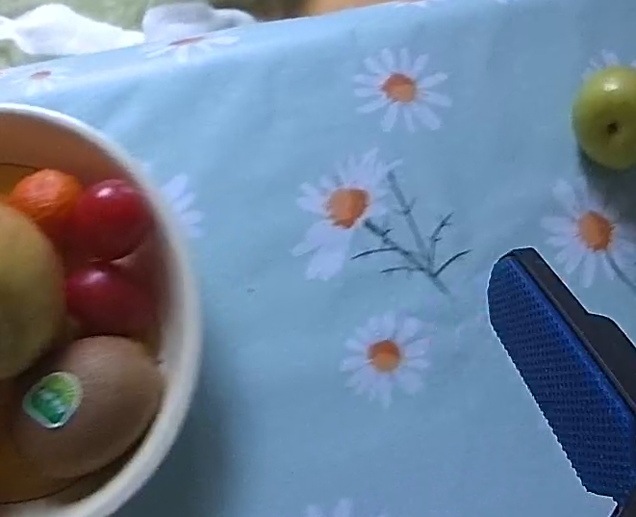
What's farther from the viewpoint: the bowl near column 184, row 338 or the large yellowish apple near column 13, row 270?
the bowl
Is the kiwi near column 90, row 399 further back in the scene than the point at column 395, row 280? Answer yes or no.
no
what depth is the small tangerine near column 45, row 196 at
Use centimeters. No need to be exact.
23 centimeters
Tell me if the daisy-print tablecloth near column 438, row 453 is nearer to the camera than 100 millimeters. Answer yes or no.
no
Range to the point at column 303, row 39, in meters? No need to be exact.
0.31 meters
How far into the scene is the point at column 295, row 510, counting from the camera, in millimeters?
235 millimeters
